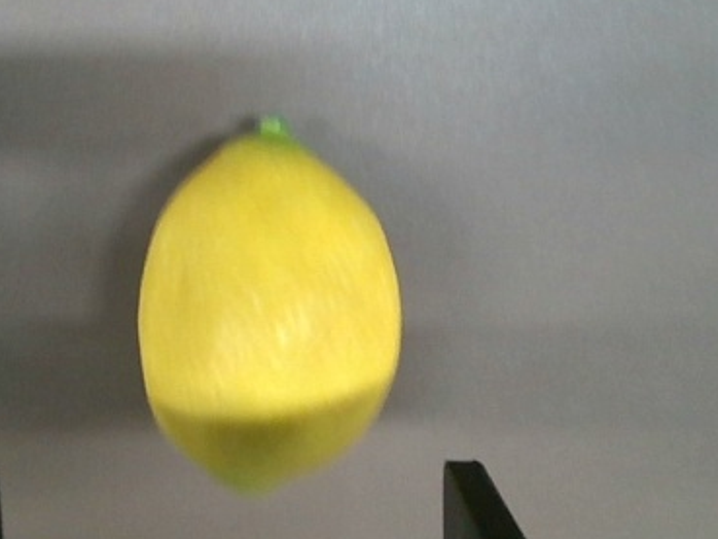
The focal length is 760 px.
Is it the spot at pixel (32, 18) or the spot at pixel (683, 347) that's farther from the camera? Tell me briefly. the spot at pixel (683, 347)
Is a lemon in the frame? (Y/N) Y
